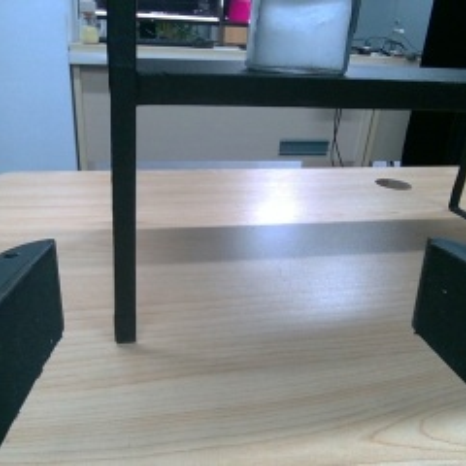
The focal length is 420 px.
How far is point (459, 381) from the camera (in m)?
0.270
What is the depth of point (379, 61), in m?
1.668
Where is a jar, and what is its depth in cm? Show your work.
Position in the image: (301, 30)
Edge pixels: (250, 32), (351, 37)
Span in pixels = √((351 - 250)² + (37 - 32)²) = 101 px
Real span ≈ 5.8 cm
Depth = focal length × real span / span in pixels = 420 × 5.8 / 101 = 24.1 cm
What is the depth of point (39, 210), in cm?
49.0
